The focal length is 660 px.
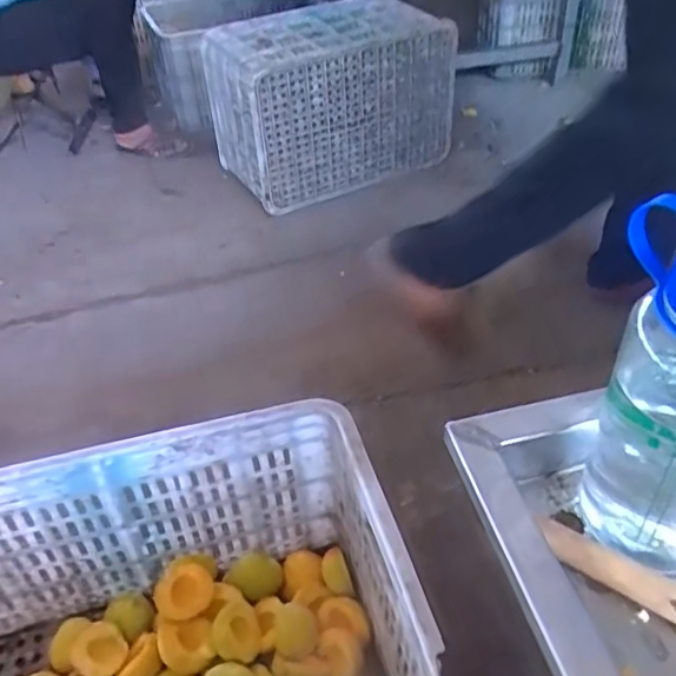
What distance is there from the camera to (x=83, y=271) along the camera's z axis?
1.329 m

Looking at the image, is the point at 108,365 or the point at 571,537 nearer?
the point at 571,537

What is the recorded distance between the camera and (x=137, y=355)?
130.7cm

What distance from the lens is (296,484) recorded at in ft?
2.557

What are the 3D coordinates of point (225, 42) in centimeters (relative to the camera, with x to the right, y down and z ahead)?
(-23.9, -62.7, 139.7)

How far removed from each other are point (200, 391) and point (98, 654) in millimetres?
552

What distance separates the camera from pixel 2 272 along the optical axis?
4.422 feet

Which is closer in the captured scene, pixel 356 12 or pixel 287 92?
pixel 287 92

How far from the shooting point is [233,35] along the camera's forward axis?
138.3cm

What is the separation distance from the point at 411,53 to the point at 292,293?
591mm

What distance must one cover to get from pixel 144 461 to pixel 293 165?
2.920 feet

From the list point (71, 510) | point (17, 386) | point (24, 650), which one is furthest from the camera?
point (17, 386)

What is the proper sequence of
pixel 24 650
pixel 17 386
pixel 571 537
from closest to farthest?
pixel 571 537 < pixel 24 650 < pixel 17 386

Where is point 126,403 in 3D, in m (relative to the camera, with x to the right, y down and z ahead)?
(-0.395, 0.122, 1.234)

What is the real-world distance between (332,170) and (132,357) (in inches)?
23.88

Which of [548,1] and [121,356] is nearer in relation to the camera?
[121,356]

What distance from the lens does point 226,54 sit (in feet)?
4.655

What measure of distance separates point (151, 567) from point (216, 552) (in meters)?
0.078

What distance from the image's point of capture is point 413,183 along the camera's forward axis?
163.6cm

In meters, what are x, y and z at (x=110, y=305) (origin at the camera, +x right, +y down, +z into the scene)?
(-0.459, -0.065, 1.330)

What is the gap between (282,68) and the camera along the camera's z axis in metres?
1.316

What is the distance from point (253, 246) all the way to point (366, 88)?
0.440m

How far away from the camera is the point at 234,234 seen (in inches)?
60.14
